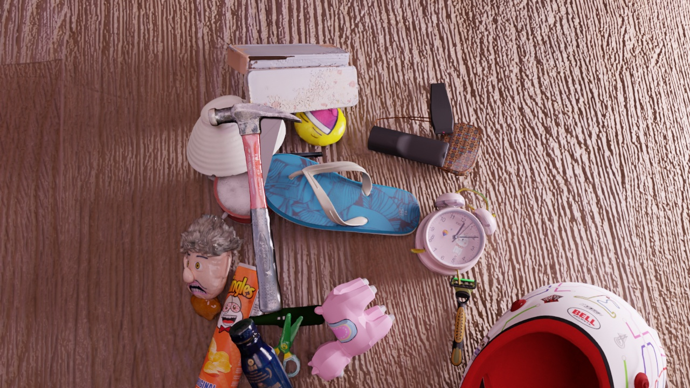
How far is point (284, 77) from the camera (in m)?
0.815
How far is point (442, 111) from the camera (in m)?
0.894
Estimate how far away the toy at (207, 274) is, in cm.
80.6
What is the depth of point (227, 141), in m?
0.796
